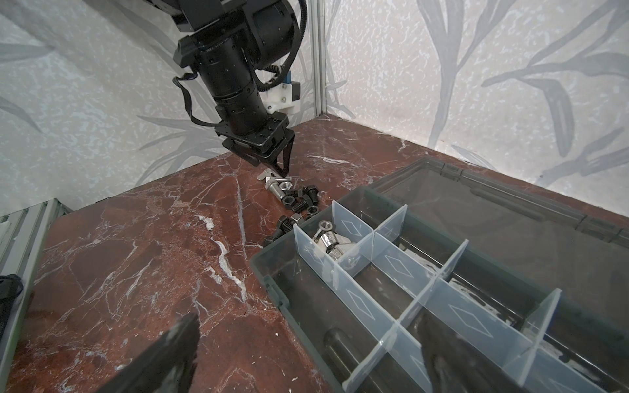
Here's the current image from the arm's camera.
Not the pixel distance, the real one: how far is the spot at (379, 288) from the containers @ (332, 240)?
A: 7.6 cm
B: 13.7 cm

A

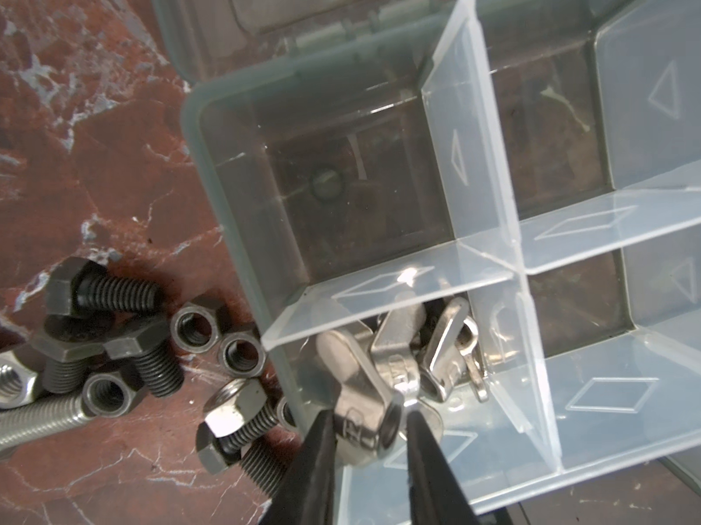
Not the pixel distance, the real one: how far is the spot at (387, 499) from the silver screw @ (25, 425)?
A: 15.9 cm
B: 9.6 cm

A

